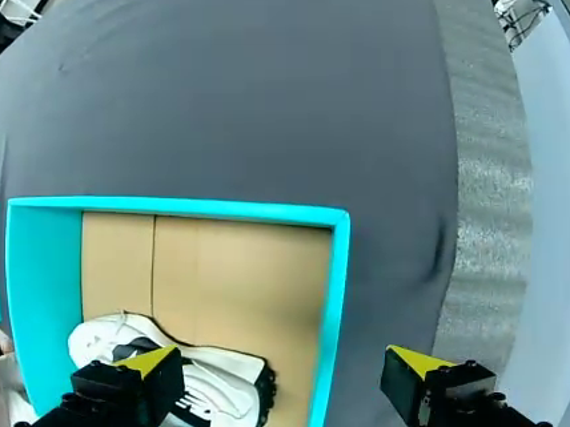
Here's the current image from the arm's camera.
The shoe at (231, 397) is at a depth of 212 millimeters.
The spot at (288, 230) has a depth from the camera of 291 millimeters.
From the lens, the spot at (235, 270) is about 296 millimeters away.
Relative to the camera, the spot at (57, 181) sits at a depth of 367 millimeters.
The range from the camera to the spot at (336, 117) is 298 millimeters.
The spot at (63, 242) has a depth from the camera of 302 millimeters.
